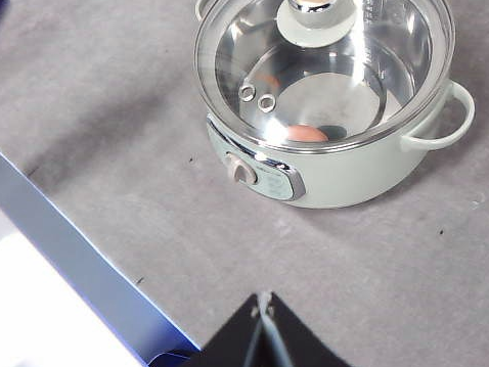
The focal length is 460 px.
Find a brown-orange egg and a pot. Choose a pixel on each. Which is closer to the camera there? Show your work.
Brown-orange egg: at (307, 132), depth ≈ 50.0 cm
Pot: at (359, 171), depth ≈ 41.9 cm
Comparison: 41.9 < 50.0
Closer: pot
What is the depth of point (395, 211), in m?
0.498
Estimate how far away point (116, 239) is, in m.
0.542
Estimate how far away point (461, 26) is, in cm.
57.5
